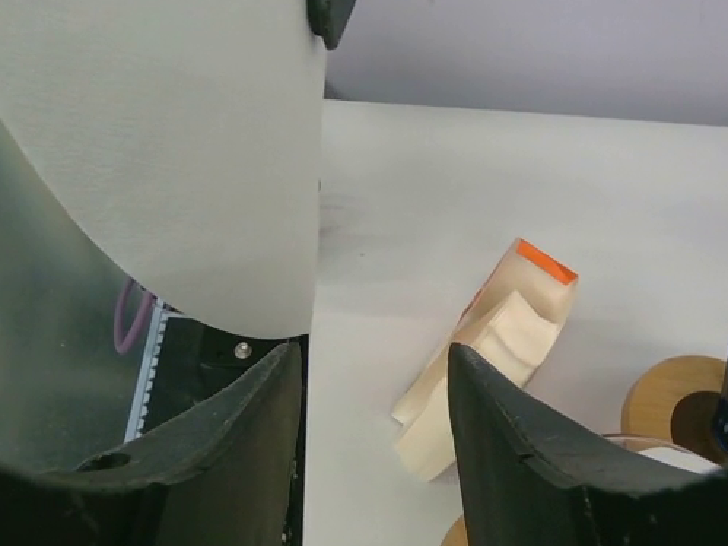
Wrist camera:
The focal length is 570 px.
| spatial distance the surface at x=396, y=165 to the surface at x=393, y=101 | 16 centimeters |
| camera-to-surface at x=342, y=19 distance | 14 centimeters |
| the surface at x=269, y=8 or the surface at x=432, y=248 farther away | the surface at x=432, y=248 |
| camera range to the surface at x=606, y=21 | 66 centimeters |
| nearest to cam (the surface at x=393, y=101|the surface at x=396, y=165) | the surface at x=396, y=165 |
